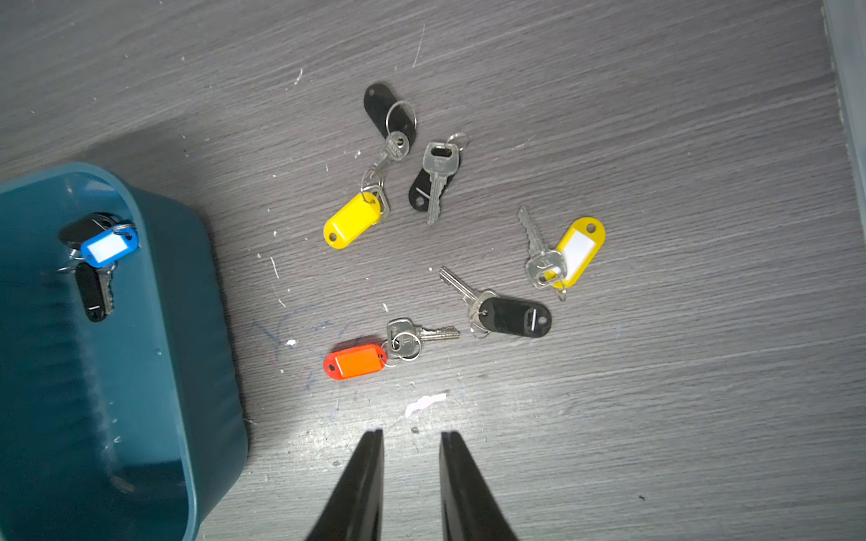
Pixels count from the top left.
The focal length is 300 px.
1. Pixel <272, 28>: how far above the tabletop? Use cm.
0.0 cm.
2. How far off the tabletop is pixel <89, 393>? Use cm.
1.8 cm.
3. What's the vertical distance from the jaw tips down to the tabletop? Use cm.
12.9 cm.
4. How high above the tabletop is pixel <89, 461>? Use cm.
2.5 cm.
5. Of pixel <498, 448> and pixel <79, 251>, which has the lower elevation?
Pixel <498, 448>.
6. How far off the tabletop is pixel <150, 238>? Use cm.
6.5 cm.
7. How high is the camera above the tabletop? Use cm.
22.1 cm.
